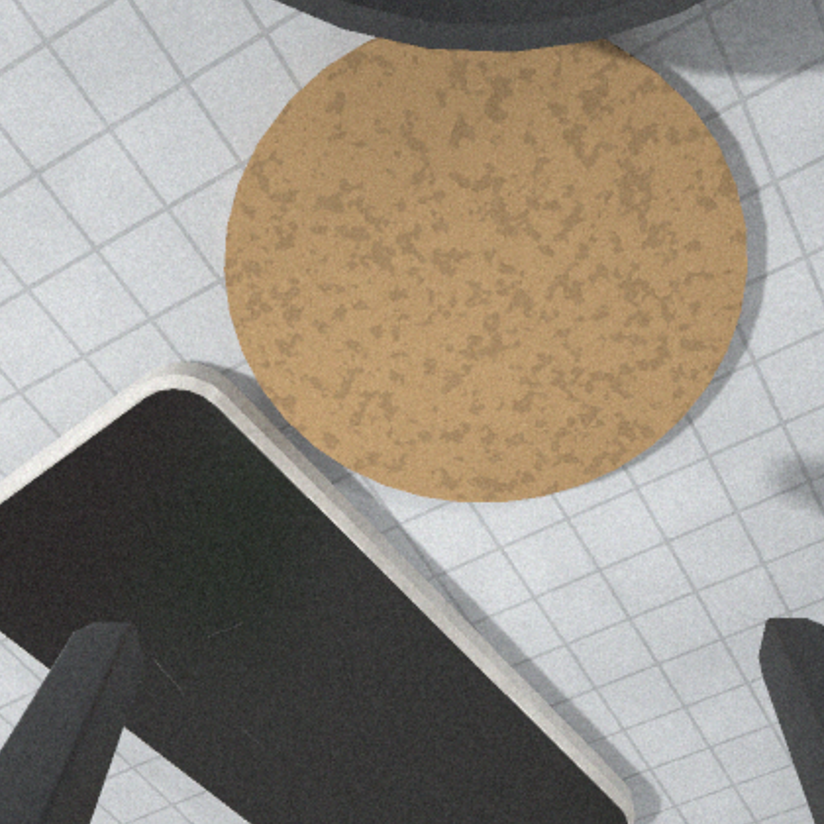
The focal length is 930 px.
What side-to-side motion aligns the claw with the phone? Left: 0.038 m
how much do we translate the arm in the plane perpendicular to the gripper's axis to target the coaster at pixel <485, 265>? Right: 0.006 m, up: 0.008 m
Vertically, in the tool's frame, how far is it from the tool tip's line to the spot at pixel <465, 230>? Up: 0.014 m
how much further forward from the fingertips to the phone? 0.070 m
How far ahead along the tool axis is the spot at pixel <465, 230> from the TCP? 0.077 m
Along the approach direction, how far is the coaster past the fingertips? 0.077 m
